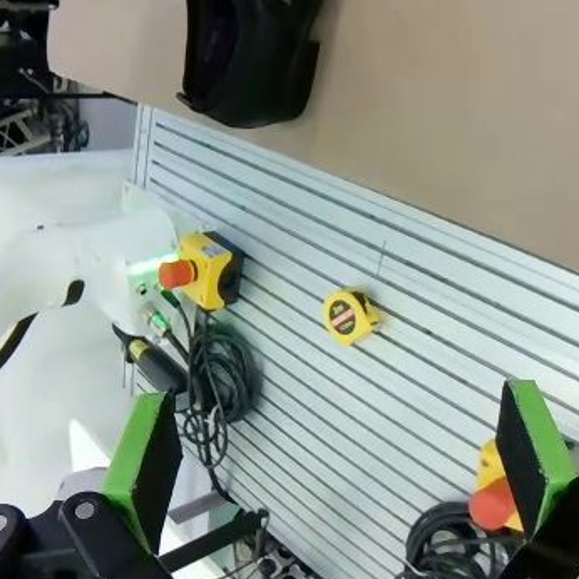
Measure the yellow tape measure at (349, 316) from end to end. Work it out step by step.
Real size ≈ 5.5 cm
Endpoints: (335, 294), (362, 336)
Size in pixels = √((362 - 335)² + (336 - 294)²) = 50 px
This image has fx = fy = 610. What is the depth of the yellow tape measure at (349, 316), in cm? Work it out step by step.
Depth = focal length · real size / size in pixels = 610 · 5.5 / 50 = 67.1 cm
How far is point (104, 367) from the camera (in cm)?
197.4
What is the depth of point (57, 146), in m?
3.021
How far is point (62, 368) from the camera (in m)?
1.861
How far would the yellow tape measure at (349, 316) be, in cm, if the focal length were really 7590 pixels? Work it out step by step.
Depth = focal length · real size / size in pixels = 7590 · 5.5 / 50 = 834.9 cm
